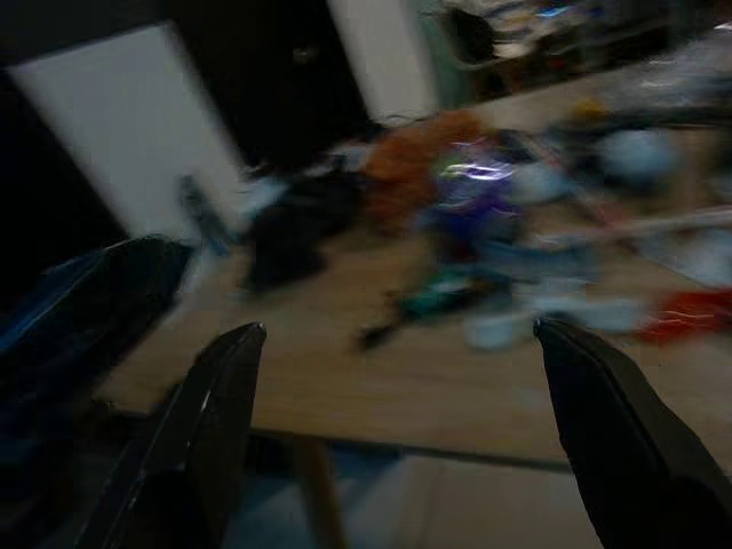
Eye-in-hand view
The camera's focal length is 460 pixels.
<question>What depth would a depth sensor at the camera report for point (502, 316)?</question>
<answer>321 millimetres</answer>
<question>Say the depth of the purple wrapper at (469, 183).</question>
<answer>392 millimetres</answer>
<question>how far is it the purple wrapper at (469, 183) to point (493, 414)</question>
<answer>201 millimetres</answer>
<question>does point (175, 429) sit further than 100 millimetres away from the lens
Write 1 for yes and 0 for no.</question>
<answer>0</answer>
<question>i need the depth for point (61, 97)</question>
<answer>815 millimetres</answer>
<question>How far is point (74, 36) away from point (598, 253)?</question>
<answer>938 millimetres</answer>
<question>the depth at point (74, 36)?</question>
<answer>836 millimetres</answer>
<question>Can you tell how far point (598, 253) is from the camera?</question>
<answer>333 millimetres</answer>
